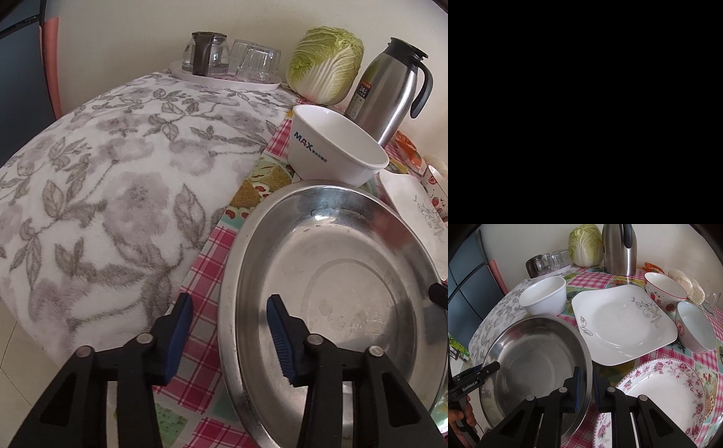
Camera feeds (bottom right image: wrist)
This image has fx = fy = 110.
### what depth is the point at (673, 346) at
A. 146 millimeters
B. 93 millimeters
A.

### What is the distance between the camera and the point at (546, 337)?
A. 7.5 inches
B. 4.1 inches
A.

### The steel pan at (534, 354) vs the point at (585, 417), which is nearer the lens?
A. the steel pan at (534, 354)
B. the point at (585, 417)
B.

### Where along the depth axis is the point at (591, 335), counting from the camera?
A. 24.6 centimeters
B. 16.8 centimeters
B.

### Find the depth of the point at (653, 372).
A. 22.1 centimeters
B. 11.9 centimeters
B.

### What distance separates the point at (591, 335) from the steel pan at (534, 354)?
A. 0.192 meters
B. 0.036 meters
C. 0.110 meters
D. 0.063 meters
C.

